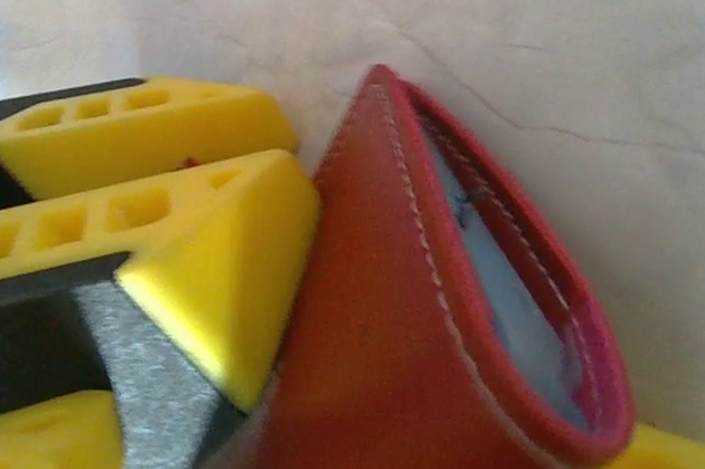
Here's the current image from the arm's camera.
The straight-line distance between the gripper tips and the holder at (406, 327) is 3.3 cm.
